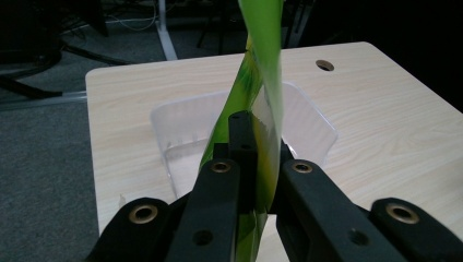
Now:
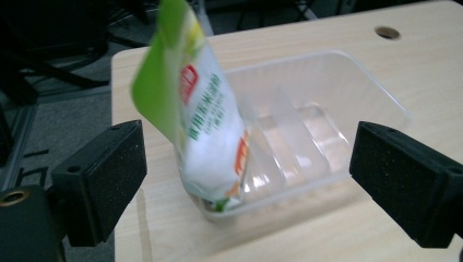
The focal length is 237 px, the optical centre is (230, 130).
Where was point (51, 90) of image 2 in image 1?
out of view
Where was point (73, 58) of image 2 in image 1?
[19, 65]
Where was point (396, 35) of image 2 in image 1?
[332, 68]
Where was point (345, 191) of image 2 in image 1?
hidden
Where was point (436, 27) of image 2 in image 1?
[358, 64]
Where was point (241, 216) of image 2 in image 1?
hidden
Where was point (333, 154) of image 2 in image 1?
hidden
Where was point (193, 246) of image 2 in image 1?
hidden
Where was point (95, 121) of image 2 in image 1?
[46, 134]
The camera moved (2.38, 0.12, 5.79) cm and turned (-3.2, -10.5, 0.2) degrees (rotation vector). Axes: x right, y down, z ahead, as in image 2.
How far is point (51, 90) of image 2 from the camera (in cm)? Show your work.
Match in image 1: out of view, so can't triangulate
Depth by eye ≈ 121.8 cm
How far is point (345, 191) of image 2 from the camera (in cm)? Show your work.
Match in image 1: hidden, so can't triangulate
Depth by eye ≈ 28.6 cm
